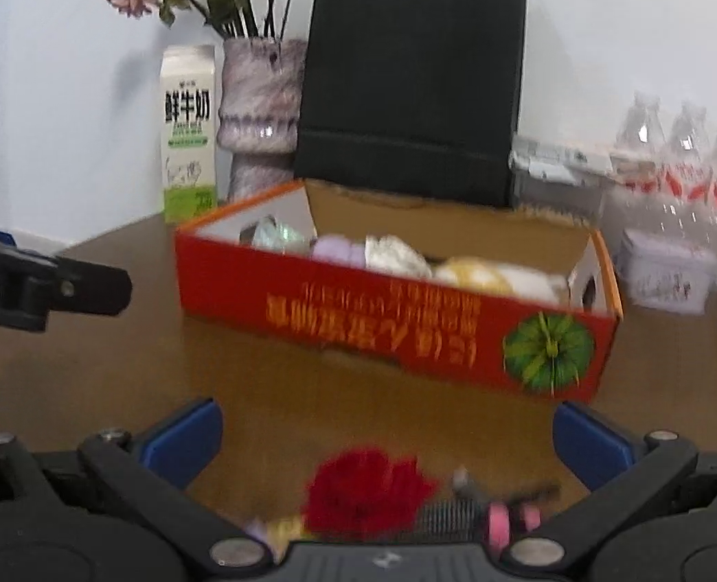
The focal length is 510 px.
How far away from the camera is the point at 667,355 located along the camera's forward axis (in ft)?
1.25

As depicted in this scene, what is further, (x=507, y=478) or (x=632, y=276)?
(x=632, y=276)

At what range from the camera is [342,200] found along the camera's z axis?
56.3cm

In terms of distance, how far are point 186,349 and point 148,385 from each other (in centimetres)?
5.0

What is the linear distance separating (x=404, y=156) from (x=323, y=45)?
0.17 metres

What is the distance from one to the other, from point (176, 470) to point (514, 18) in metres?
0.51

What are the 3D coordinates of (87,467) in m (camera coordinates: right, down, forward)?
(-0.048, 0.031, 0.077)

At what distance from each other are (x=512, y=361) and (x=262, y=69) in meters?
0.46

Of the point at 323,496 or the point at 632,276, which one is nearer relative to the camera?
the point at 323,496

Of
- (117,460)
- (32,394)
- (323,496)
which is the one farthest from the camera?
(32,394)

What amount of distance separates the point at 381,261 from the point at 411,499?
239 mm

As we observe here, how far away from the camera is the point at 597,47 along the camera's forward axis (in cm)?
52.8

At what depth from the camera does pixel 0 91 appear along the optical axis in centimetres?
95.1

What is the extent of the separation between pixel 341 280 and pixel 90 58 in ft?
2.71

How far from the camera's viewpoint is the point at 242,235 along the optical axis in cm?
46.2

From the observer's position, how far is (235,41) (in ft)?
1.84

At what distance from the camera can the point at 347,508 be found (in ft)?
0.65

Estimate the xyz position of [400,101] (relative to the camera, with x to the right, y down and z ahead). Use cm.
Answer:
(4.5, -21.0, 53.8)

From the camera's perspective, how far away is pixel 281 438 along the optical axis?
0.28 metres

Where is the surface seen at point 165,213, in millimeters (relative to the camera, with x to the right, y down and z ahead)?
(-255, -100, 635)

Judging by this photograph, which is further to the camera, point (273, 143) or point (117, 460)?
point (273, 143)

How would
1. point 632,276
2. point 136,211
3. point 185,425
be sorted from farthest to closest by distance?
point 136,211 → point 632,276 → point 185,425

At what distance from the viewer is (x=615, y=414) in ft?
0.99
